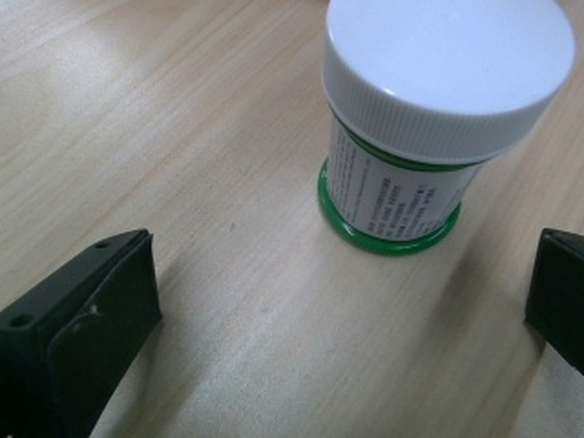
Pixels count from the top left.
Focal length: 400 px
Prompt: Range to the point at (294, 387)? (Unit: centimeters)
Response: 9.0cm

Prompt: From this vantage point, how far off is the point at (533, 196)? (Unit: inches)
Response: 4.4in

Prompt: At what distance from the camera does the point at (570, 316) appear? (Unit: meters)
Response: 0.074m

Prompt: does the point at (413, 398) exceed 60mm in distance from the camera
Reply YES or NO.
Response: YES

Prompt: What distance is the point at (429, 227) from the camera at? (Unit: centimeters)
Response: 9.6cm

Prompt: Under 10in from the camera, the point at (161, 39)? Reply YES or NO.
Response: YES

